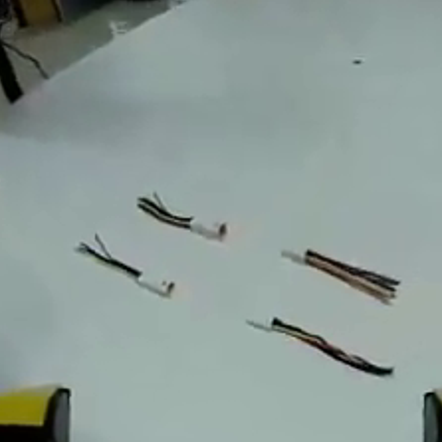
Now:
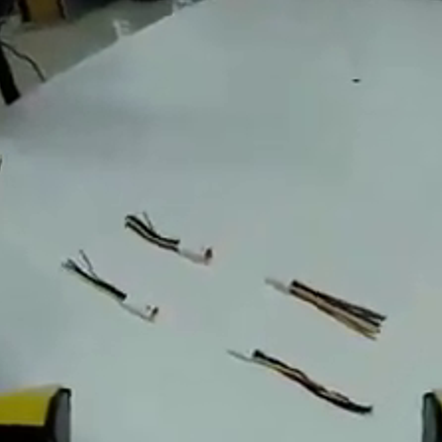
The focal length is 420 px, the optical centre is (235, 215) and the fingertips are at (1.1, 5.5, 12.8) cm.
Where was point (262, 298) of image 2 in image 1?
[279, 269]
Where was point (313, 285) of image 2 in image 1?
[327, 254]
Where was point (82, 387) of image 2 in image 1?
[83, 380]
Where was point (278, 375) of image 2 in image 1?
[297, 342]
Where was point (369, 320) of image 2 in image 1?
[385, 285]
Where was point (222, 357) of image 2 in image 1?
[240, 328]
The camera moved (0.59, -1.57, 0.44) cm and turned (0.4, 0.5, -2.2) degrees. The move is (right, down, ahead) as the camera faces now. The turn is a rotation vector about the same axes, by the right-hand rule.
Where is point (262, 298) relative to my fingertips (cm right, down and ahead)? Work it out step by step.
In image 1: (279, 269)
Lens distortion: small
Corrected for the turn = (279, 269) rotated by (-0.4, -0.5, 2.2) degrees = (273, 274)
Shift in y = 274 − 298 = -24 px
Pixels from centre = 274 − 215 = 59 px
Depth = (focal length × move down − pixels from centre × move ahead) ÷ shift = (420 × (-1.57) − 59 × 0.44) ÷ (-24) = (-659.4 − 25.96) ÷ (-24) = -685.36 ÷ (-24) = 28.6 cm
Right of the camera = (x − centre x) × depth ÷ focal length = (262 − 235) × 28.6 ÷ 420 = 1.8 cm
Down from the camera = (y − centre y) × depth ÷ focal length = (298 − 215) × 28.6 ÷ 420 = 5.7 cm
Offset = (right, down, depth) − fingertips = (1.8, 5.7, 28.6) − (1.1, 5.5, 12.8) = (0.7, 0.2, 15.8) cm
Is that point where the fingertips would close? no
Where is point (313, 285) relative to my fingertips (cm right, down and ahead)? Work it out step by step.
In image 1: (327, 254)
Lens distortion: small
Corrected for the turn = (327, 254) rotated by (-0.4, -0.5, 2.2) degrees = (322, 260)
Shift in y = 260 − 285 = -25 px
Pixels from centre = 260 − 215 = 45 px
Depth = (focal length × move down − pixels from centre × move ahead) ÷ shift = (420 × (-1.57) − 45 × 0.44) ÷ (-25) = (-659.4 − 19.8) ÷ (-25) = -679.2 ÷ (-25) = 27.2 cm
Right of the camera ≈ 5.1 cm
Down from the camera ≈ 4.7 cm
Offset = (right, down, depth) − fingertips = (5.1, 4.7, 27.2) − (1.1, 5.5, 12.8) = (4.0, -0.8, 14.4) cm
Is that point where the fingertips would close? no
